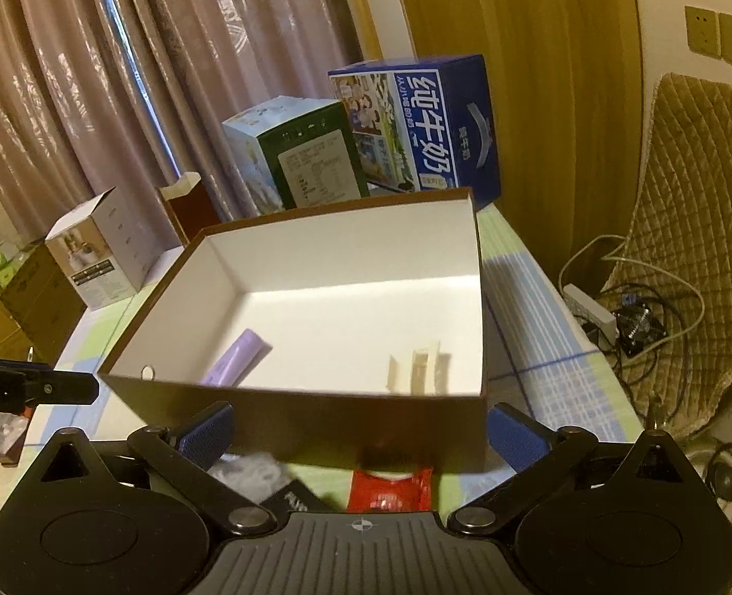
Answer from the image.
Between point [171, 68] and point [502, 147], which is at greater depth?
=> point [171, 68]
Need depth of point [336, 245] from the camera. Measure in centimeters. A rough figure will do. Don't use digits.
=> forty-five centimetres
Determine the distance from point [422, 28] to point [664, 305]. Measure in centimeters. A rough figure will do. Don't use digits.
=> seventy-two centimetres
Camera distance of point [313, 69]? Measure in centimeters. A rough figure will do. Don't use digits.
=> one hundred twenty-four centimetres
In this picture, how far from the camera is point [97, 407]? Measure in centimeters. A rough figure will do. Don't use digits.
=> forty-four centimetres
